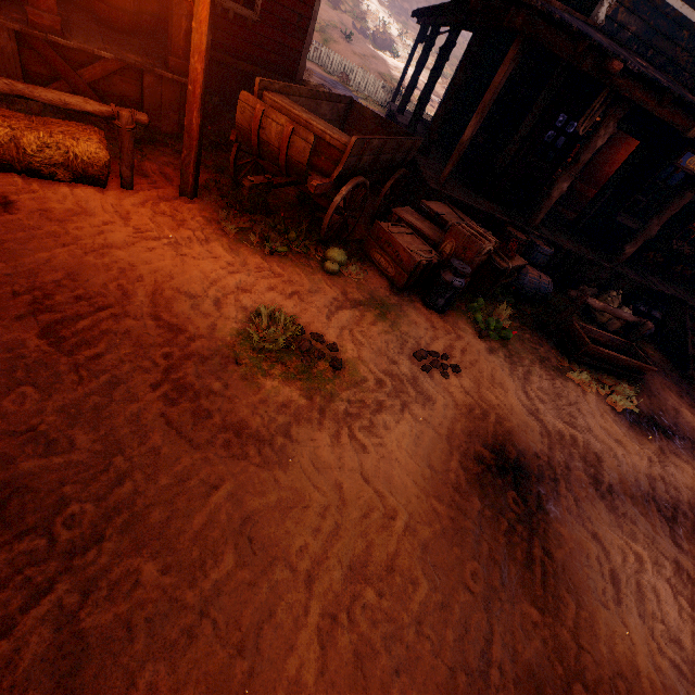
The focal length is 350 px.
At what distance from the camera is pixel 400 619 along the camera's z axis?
2334mm

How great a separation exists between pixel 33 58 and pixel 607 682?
938 cm

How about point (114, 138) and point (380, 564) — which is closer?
point (380, 564)

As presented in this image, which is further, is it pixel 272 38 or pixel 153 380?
pixel 272 38

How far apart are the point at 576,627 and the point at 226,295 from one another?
4.40m

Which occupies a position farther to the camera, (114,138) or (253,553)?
(114,138)

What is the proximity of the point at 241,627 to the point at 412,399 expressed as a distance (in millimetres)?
2521

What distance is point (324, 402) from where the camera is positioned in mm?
3361

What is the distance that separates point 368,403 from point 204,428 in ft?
5.19

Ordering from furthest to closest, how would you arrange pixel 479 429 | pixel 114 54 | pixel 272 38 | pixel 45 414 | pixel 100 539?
pixel 272 38 > pixel 114 54 > pixel 479 429 > pixel 45 414 > pixel 100 539

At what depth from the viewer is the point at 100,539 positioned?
204cm

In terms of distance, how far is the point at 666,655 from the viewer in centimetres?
290

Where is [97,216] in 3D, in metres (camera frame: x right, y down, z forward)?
(-2.87, -1.50, 3.98)

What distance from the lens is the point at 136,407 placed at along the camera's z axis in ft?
8.63

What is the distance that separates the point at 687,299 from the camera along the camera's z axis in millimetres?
8766

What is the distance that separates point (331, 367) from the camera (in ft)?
12.2

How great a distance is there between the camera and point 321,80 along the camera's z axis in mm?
17797

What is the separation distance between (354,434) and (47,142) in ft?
15.2

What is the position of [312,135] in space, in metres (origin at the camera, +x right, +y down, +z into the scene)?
(-0.41, -2.46, 4.02)

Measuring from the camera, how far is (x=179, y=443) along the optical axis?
258 centimetres

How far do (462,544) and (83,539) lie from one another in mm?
2690

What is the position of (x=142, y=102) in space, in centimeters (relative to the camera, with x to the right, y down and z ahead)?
(-333, -399, 566)

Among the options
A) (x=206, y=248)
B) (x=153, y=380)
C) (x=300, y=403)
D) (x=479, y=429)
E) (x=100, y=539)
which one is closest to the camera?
(x=100, y=539)
